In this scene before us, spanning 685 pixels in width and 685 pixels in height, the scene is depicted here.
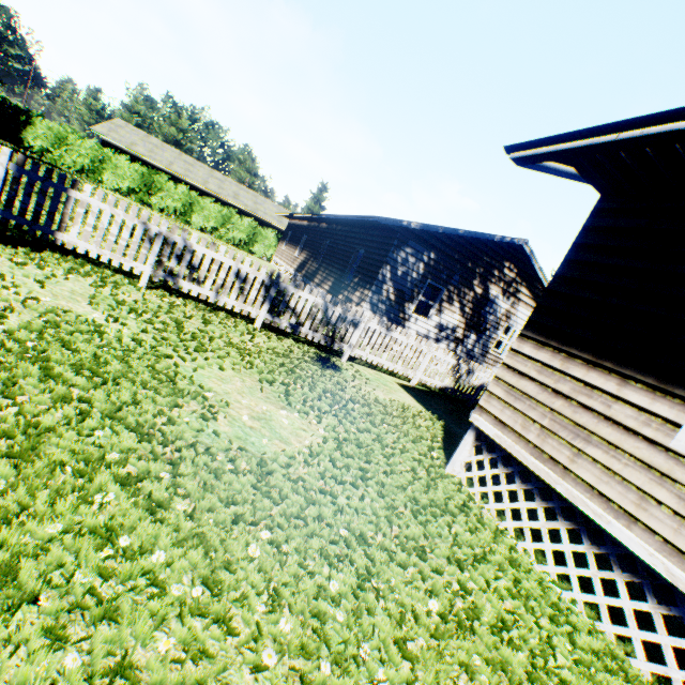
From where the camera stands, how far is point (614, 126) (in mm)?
3303

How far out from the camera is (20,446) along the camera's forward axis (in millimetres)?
2285

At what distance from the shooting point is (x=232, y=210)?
29.9 metres

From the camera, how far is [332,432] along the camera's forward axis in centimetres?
462

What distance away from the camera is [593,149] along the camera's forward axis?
360 centimetres

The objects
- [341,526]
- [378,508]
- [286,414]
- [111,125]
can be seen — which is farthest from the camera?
[111,125]

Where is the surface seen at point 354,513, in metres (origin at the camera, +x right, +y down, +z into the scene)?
(0.12, 1.67, 3.36)

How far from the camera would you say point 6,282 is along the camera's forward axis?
4480 mm

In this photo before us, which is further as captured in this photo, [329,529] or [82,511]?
[329,529]

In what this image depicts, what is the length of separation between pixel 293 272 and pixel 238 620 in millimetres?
22772

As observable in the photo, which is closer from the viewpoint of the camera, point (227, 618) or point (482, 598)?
point (227, 618)

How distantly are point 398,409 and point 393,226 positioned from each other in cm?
771

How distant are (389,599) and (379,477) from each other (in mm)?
1650

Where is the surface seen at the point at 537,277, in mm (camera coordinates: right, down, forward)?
(8818, -2923, 15461)

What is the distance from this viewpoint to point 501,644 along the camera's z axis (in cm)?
263

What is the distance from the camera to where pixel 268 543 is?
2.50 m

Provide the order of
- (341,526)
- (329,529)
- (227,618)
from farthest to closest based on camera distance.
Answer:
(341,526), (329,529), (227,618)

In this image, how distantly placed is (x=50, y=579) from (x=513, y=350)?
17.0ft

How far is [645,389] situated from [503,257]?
41.0ft

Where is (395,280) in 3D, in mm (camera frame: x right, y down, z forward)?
(2054, -2386, 13281)

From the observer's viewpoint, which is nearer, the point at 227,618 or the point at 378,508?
the point at 227,618

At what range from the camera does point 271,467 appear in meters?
3.36

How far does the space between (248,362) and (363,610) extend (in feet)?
13.3
